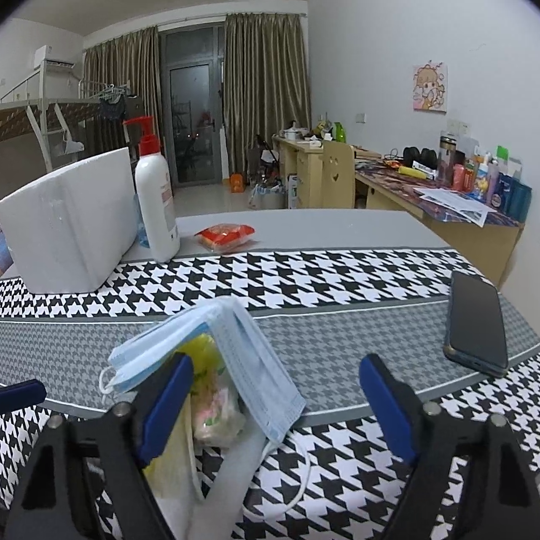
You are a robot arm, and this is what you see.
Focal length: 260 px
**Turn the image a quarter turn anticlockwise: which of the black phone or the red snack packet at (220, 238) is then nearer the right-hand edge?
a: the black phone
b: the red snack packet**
a

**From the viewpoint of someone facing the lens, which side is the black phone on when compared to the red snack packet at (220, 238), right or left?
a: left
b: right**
a

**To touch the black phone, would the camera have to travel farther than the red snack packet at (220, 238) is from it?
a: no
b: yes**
a

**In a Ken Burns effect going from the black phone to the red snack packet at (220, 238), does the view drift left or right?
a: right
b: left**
b

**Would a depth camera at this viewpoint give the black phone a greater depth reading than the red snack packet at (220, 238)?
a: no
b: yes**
a

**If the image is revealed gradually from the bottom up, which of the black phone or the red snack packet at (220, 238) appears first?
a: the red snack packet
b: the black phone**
b

